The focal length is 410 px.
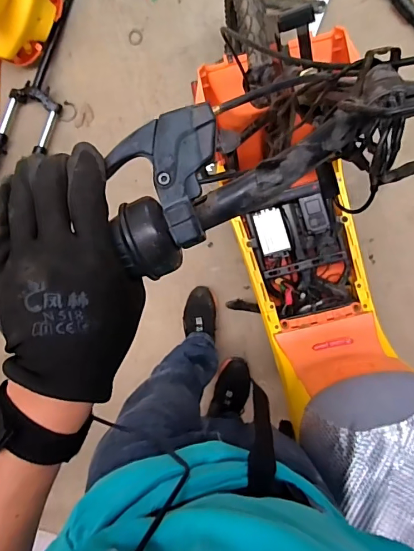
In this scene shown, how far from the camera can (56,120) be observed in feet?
4.018

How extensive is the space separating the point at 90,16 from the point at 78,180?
4.027 ft

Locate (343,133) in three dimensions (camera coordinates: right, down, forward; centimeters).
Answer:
(9.3, -9.9, 28.3)

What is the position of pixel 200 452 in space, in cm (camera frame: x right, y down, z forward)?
(-0.9, 19.6, 48.9)

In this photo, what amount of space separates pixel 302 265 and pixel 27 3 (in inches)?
41.08

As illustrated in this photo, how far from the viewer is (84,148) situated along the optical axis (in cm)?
25.8

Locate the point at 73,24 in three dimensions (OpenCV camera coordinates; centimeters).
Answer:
(-41.9, -78.8, 118.8)

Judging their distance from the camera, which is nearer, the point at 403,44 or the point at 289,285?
the point at 289,285

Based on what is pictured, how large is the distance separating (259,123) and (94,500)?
0.633 meters

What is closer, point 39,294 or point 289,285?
point 39,294

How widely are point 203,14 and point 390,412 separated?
1.169 m

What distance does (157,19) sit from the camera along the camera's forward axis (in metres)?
1.178

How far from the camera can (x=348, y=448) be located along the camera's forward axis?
0.613m

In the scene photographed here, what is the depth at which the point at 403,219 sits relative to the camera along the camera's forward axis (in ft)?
4.008

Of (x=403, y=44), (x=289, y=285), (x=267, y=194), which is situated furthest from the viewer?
(x=403, y=44)

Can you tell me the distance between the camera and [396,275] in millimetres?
1242

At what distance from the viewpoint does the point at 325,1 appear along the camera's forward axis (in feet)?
3.754

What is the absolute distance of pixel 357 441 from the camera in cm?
60.8

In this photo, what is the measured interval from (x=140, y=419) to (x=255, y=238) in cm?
55.3

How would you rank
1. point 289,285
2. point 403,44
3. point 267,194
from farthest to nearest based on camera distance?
1. point 403,44
2. point 289,285
3. point 267,194

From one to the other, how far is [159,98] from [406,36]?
727mm

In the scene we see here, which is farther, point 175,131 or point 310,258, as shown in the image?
point 310,258

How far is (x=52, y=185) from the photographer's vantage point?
0.806 feet
